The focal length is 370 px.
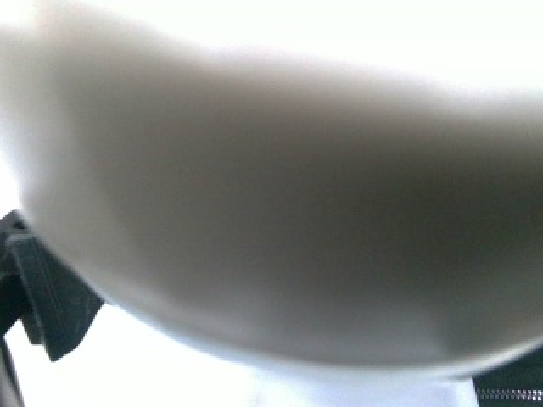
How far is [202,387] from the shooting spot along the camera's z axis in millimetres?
162

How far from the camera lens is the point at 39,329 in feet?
0.244

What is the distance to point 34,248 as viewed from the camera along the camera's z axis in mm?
70

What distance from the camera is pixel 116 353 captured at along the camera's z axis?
0.168 meters

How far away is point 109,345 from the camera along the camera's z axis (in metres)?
0.170

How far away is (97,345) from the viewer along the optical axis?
0.555ft

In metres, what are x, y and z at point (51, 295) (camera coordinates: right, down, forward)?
(-0.044, 0.018, 0.073)

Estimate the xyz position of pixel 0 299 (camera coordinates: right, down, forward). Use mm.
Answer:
(-51, 18, 69)

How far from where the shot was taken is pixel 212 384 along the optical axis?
0.163 metres

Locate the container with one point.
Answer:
(321, 204)

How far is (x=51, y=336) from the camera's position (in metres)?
0.074
